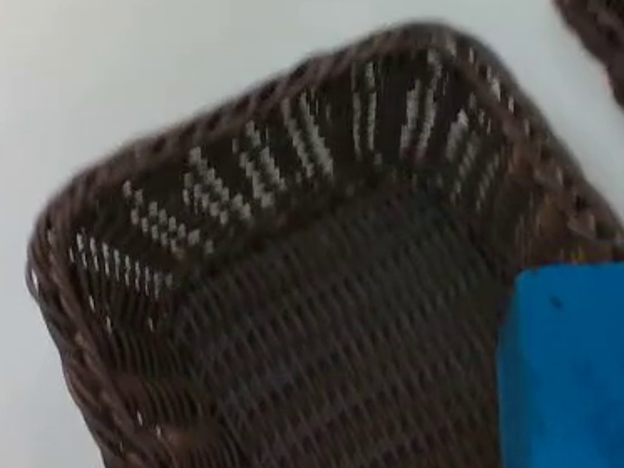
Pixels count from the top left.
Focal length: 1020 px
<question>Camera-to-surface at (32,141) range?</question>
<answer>465 mm</answer>
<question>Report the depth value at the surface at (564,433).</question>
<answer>113 mm</answer>
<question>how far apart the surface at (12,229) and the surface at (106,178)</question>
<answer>88 mm</answer>
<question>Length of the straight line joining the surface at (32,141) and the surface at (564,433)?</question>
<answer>389 mm</answer>
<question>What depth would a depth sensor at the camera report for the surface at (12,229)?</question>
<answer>446 mm</answer>
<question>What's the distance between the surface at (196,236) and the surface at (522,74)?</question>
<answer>163 mm</answer>
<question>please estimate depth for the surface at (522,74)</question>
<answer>453 mm</answer>
